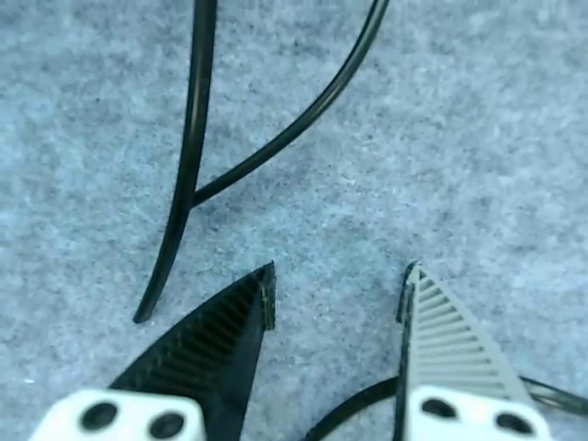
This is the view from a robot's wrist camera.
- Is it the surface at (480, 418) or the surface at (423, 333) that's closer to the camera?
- The surface at (480, 418)
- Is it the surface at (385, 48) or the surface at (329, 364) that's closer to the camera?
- The surface at (385, 48)
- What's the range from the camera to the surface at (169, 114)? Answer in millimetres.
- 108 millimeters
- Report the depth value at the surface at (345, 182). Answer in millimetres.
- 110 millimeters
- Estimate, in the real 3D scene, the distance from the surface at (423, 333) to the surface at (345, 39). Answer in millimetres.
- 71 millimeters
